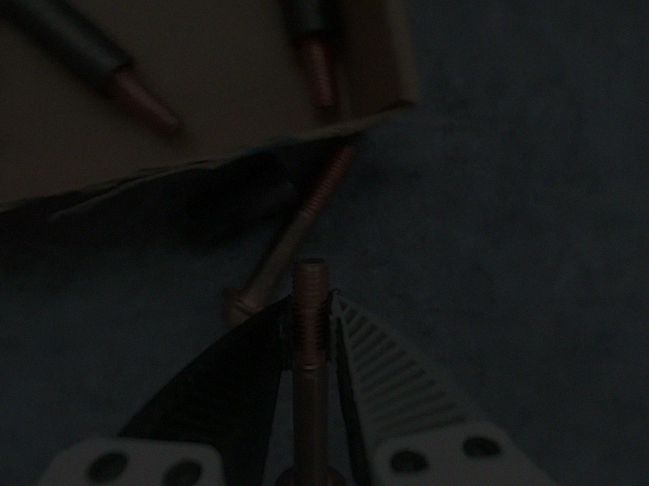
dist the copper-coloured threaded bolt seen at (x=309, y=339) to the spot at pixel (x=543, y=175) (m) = 0.12
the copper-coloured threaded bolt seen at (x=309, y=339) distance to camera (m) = 0.12
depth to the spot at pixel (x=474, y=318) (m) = 0.18
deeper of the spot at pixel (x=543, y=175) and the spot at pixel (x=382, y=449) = spot at pixel (x=543, y=175)
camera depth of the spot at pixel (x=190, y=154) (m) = 0.16
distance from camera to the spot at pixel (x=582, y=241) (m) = 0.18
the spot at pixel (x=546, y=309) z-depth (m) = 0.19
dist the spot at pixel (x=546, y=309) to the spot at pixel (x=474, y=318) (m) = 0.03
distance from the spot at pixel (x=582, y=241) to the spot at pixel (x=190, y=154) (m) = 0.15
